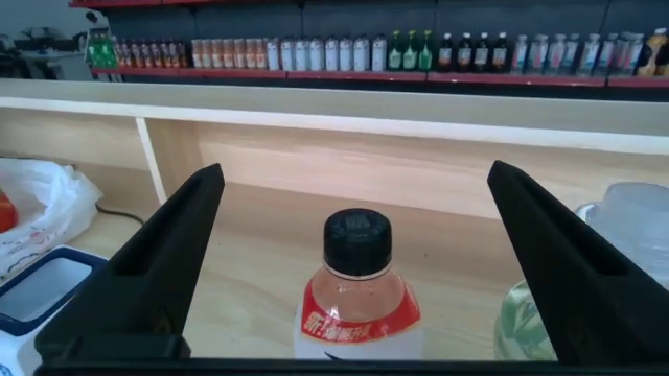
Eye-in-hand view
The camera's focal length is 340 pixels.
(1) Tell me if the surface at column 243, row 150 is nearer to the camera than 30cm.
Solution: No.
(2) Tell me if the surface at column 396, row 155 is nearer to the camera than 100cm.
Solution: Yes.
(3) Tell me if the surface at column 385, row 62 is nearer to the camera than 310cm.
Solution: Yes.
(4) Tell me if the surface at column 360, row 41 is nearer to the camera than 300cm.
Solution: Yes.
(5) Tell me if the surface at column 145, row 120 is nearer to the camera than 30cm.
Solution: No.
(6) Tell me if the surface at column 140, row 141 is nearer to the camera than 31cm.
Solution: No.
